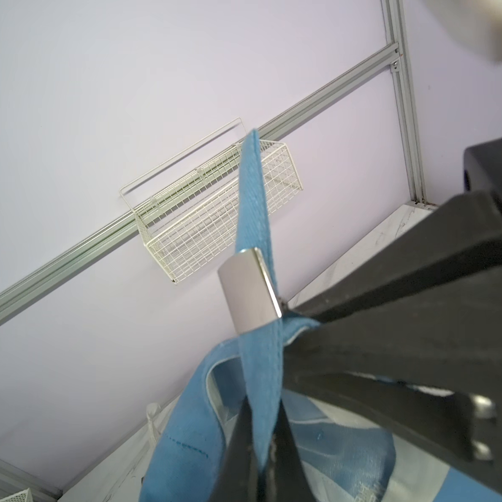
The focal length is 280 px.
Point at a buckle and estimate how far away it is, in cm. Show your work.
Pixel: (248, 298)
Edge pixels: (235, 253), (260, 326)
Apparent size = √((260 − 235)² + (326 − 253)²) = 77 px
Real size ≈ 2.1 cm
Depth = focal length × real size ÷ apparent size = 280 × 2.1 ÷ 77 = 7.6 cm
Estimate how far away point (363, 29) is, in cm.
63.2
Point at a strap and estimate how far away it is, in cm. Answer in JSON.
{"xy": [252, 210], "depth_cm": 8.5}
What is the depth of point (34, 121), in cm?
42.5
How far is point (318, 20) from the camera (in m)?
0.576
